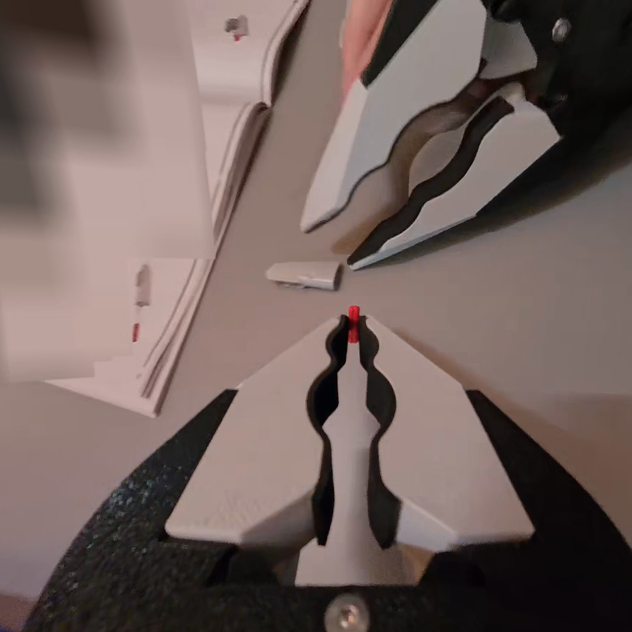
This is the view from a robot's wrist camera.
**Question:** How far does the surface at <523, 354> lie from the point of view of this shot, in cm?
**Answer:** approximately 16.2 cm

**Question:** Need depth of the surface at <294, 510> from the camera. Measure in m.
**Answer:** approximately 0.065 m

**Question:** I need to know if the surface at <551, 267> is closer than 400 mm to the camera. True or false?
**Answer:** true

